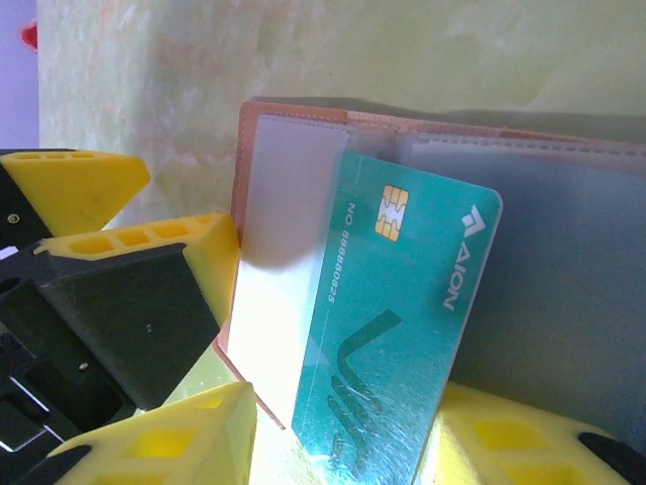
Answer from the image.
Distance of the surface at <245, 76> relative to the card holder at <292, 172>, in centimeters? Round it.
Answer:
5 cm
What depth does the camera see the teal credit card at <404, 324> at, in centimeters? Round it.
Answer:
8 cm
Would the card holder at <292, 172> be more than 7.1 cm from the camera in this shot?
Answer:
Yes
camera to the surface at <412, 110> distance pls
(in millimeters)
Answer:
100 mm
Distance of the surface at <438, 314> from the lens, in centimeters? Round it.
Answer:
7 cm
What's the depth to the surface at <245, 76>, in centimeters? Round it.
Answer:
15 cm
